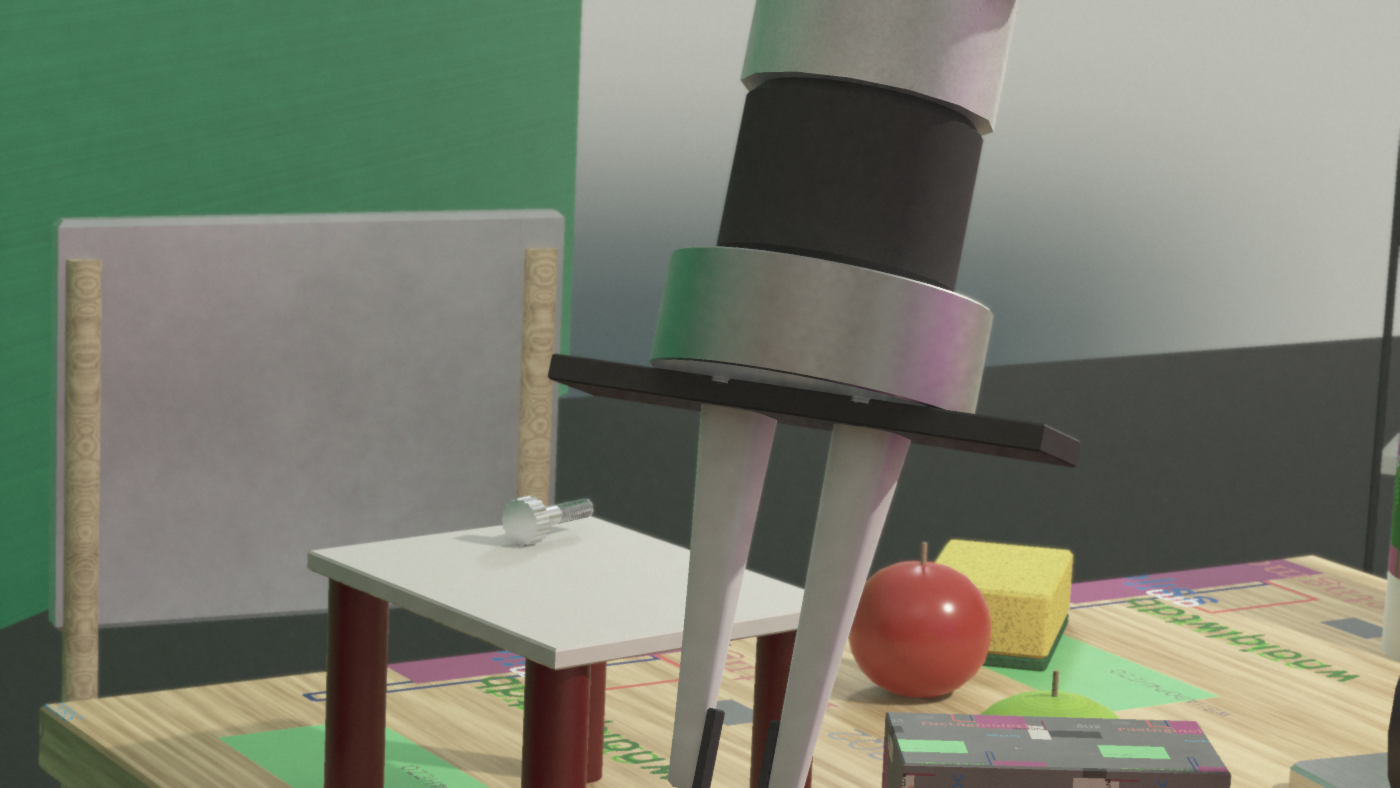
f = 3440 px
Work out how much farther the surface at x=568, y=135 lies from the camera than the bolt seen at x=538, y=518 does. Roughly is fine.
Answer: 5.0 metres
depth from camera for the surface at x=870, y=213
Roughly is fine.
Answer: 0.7 metres
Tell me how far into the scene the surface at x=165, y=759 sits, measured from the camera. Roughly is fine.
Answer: 1.4 metres
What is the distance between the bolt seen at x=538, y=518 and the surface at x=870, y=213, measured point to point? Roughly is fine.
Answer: 0.7 metres
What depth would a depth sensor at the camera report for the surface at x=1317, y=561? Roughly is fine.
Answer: 1.9 metres
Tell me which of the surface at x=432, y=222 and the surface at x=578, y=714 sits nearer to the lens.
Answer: the surface at x=578, y=714
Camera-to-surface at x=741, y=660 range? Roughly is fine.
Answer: 1.6 metres
